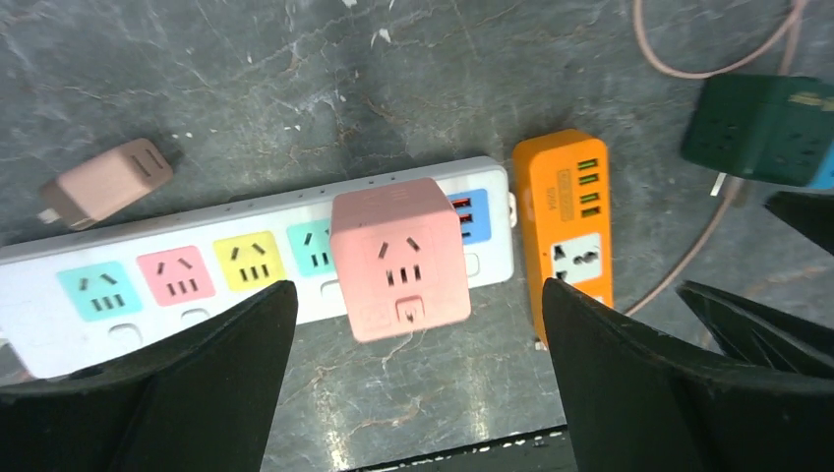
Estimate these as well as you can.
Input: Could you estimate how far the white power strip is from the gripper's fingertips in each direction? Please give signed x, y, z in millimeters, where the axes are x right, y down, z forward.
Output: -175, 10, 87
